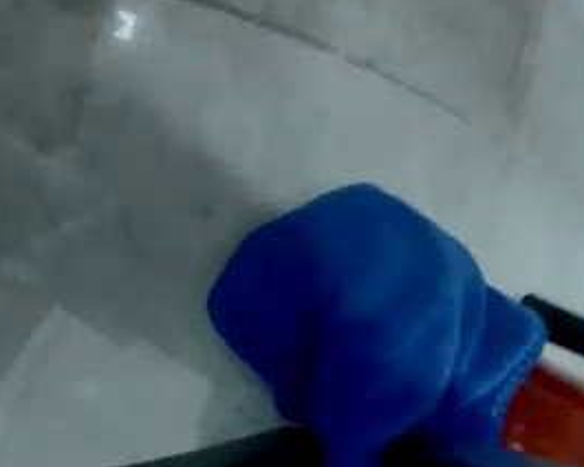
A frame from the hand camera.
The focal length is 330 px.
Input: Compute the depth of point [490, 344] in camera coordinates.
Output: ~3.5 in
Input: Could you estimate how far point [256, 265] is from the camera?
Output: ~4.2 in
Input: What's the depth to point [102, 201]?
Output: ~4.2 in
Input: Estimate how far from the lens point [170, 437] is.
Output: ~5.0 in
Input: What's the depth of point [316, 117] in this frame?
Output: ~4.9 in
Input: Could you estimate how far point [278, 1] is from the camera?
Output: ~4.4 in
